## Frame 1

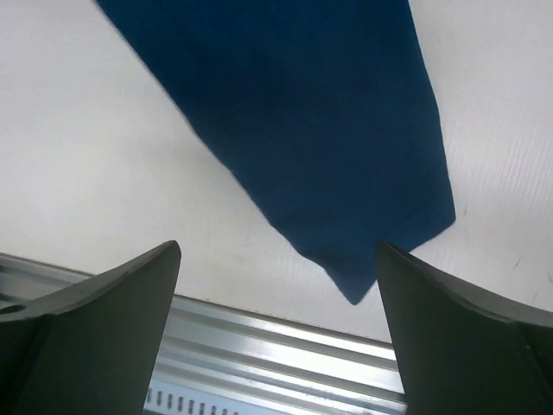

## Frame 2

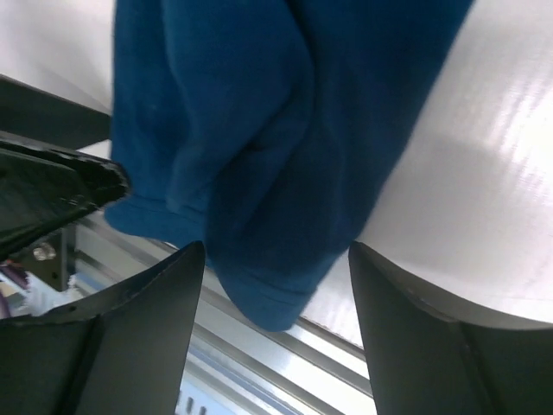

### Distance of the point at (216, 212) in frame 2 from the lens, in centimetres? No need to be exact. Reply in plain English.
15 centimeters.

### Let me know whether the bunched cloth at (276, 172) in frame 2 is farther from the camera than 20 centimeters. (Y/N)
N

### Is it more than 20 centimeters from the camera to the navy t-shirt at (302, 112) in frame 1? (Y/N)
Y

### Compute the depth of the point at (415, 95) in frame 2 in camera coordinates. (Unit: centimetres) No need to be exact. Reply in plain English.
About 12 centimeters.

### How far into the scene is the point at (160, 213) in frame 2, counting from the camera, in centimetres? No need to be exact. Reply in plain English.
About 18 centimeters.

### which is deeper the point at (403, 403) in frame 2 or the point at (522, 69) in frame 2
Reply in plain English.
The point at (522, 69) in frame 2.

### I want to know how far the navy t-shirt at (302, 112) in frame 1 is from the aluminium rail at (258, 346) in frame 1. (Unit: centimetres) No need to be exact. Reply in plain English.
Roughly 20 centimeters in a straight line.

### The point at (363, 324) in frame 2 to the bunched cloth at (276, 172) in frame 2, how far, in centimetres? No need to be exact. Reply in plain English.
Best guess: 7 centimeters.

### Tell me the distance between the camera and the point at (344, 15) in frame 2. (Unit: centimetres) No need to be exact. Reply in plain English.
12 centimeters, roughly.

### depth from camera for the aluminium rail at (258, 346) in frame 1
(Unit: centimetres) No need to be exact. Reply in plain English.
I'd say 30 centimeters.

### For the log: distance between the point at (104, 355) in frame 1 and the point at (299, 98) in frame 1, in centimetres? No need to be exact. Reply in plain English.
Somewhere around 21 centimeters.

